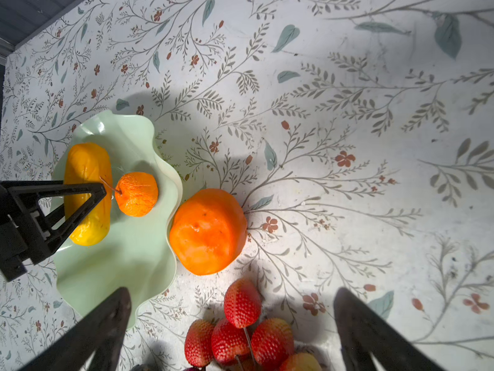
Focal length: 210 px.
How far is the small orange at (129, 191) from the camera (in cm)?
24.4
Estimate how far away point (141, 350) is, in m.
0.28
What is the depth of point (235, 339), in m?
0.19
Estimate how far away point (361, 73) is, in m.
0.18
